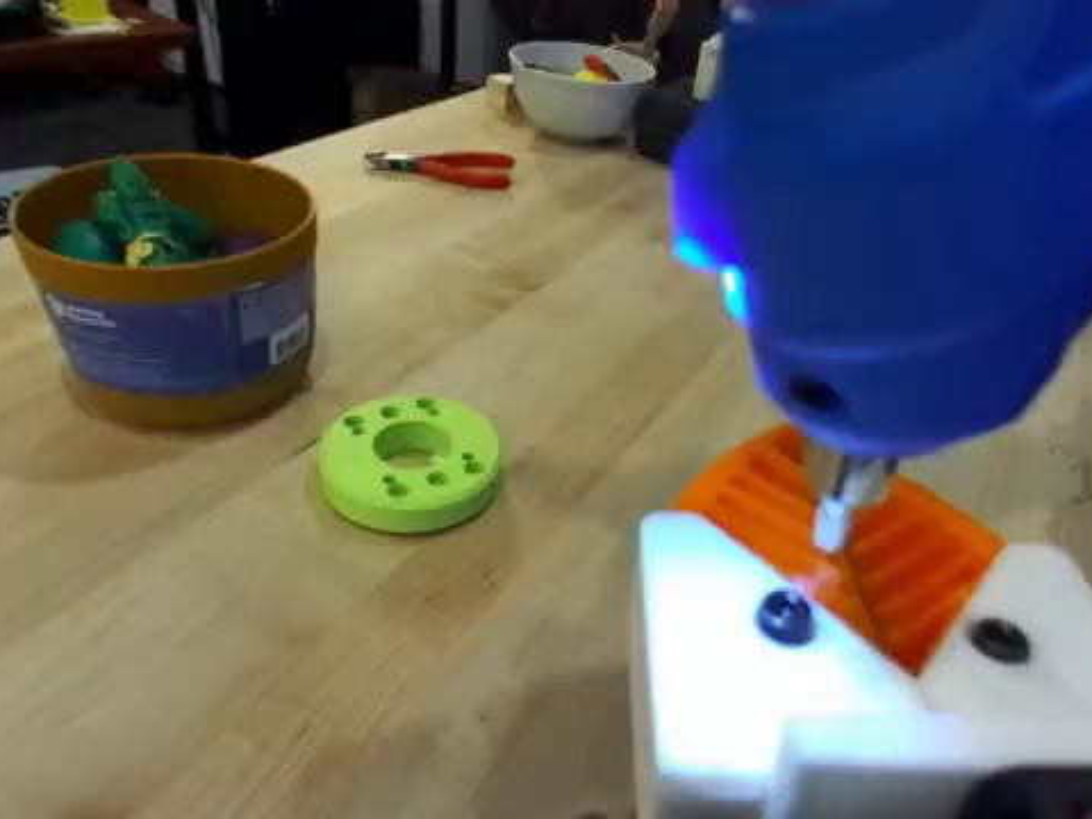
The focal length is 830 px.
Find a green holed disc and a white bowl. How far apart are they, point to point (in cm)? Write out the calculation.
Green holed disc: at (408, 462), depth ≈ 42.0 cm
White bowl: at (574, 89), depth ≈ 80.2 cm
Gap in the image plane ≈ 34.8 cm
Depth gap = 80.2 − 42.0 = 38.2 cm
Straight-line distance = √(gap in the image plane² + depth gap²) = √(34.8² + 38.2²) = 51.7 cm
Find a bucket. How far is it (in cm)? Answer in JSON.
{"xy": [171, 292], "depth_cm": 36.8}
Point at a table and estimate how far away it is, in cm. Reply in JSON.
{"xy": [224, 615], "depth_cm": 33.7}
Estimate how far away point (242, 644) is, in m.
0.327
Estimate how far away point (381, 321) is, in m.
0.534
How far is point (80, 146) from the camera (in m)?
1.456
